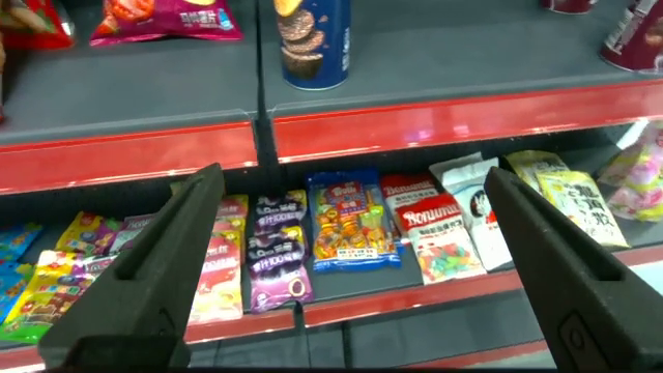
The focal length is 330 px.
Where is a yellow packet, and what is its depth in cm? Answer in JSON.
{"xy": [570, 188], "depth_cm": 74.8}
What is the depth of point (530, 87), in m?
0.300
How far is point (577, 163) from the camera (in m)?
0.835
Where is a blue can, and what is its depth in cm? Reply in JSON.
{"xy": [312, 20], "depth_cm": 26.0}
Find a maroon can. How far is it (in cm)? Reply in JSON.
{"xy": [632, 51], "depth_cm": 31.6}
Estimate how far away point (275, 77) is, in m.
0.322
